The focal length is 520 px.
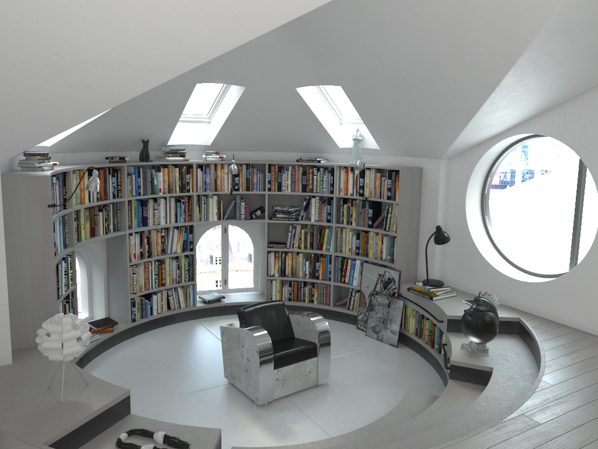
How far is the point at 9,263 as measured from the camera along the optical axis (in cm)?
396

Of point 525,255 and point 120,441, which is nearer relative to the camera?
point 120,441

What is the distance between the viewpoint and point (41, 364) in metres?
3.82

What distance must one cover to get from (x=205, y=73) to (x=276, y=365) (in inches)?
118

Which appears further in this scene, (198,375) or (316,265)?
(316,265)

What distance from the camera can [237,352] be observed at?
4.83m

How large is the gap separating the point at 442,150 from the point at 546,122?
1083 mm

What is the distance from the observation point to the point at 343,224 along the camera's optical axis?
21.7 feet

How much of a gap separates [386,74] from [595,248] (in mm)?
2415

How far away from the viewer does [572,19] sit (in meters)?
3.17

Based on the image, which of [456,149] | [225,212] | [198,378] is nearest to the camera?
[198,378]

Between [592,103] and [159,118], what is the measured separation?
4321mm

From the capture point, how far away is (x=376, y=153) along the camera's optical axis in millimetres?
6558

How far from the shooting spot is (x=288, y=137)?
6706 millimetres

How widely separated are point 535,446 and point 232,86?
470 centimetres

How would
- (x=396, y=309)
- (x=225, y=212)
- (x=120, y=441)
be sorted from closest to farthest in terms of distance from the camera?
(x=120, y=441) → (x=396, y=309) → (x=225, y=212)

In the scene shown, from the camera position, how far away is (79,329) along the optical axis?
3375 mm

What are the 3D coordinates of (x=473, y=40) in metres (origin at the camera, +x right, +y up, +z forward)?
(1.24, 1.19, 3.66)

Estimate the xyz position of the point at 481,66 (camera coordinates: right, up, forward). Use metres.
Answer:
(1.37, 1.07, 3.89)

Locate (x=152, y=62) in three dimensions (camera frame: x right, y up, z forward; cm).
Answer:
(-77, 77, 272)

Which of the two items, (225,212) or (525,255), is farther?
(525,255)

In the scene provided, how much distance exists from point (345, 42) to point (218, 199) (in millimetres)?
2932

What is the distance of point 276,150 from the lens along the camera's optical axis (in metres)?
7.02
